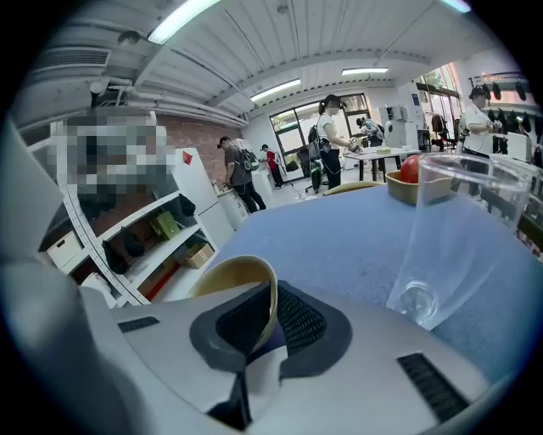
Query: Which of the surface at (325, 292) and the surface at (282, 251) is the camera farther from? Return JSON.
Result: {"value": "surface at (282, 251)"}
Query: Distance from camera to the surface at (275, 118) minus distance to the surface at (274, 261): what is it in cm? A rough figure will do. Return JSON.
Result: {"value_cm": 371}
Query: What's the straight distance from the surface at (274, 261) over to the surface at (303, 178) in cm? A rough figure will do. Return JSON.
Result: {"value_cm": 443}
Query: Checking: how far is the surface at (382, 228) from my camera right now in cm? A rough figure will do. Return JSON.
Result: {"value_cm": 19}
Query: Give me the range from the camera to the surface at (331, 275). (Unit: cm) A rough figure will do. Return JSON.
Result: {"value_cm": 16}
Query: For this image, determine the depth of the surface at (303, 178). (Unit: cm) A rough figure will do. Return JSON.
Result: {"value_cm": 429}
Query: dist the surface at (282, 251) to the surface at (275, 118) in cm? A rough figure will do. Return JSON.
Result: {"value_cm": 520}
